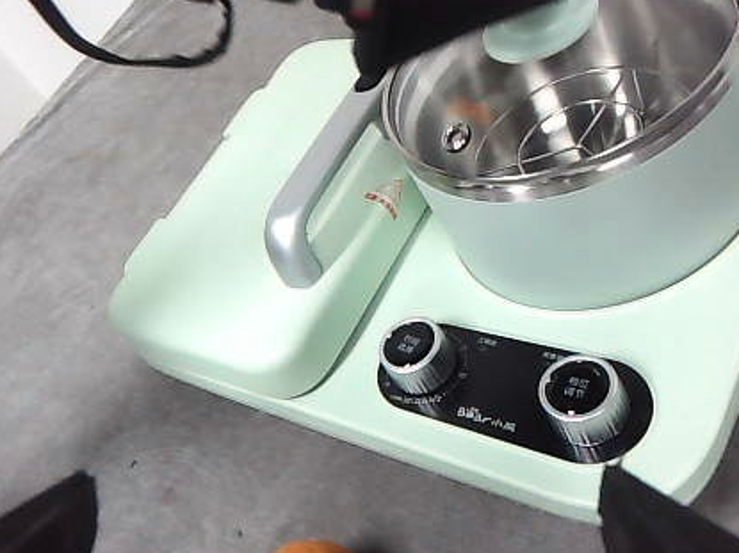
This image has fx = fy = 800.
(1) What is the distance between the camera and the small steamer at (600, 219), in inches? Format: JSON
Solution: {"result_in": 13.0}
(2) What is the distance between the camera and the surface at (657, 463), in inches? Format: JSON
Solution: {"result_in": 12.6}
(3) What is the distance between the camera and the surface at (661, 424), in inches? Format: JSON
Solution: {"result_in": 12.9}
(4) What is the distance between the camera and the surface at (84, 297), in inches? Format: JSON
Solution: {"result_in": 26.4}
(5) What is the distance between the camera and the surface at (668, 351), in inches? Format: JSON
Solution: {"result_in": 13.6}
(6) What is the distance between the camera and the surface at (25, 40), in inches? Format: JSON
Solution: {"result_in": 60.2}
